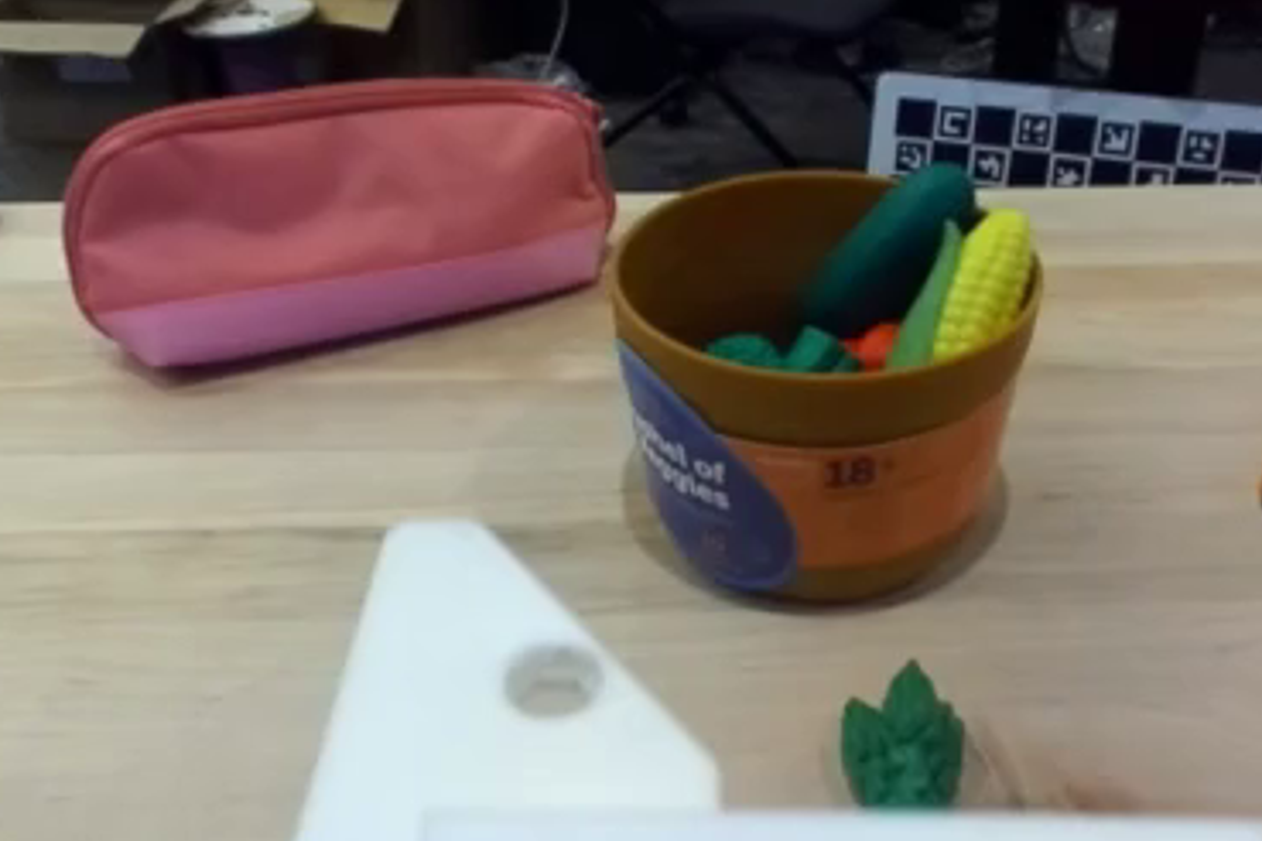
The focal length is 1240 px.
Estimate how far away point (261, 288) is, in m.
0.540
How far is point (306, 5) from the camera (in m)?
3.110
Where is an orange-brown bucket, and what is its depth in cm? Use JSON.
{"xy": [815, 405], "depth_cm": 36.0}
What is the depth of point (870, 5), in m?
2.641
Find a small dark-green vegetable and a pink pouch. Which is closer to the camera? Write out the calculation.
Small dark-green vegetable: pixel (904, 740), depth ≈ 34.8 cm
Pink pouch: pixel (319, 217), depth ≈ 55.1 cm
Comparison: 34.8 < 55.1
Closer to the camera: small dark-green vegetable
